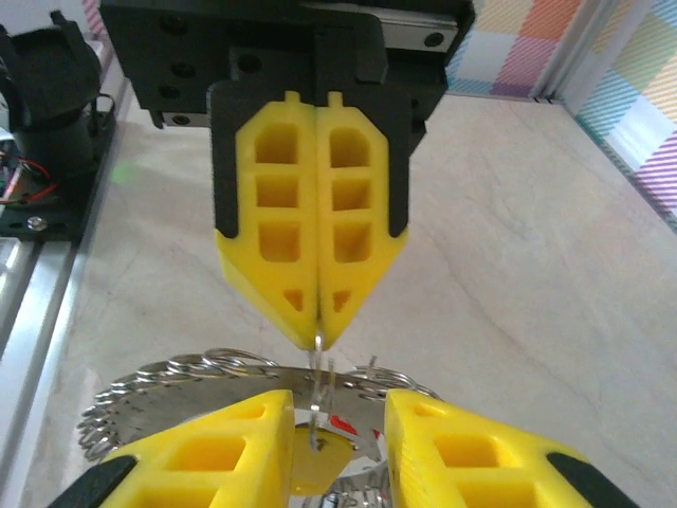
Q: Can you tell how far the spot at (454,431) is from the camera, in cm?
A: ~7.1 centimeters
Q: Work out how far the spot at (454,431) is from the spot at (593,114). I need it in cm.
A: ~83.1 centimeters
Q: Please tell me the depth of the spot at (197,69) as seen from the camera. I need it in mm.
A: ~116 millimeters
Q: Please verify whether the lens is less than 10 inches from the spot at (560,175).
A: no
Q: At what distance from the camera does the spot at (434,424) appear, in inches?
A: ~2.9 inches
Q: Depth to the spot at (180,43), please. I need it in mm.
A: ~107 millimeters
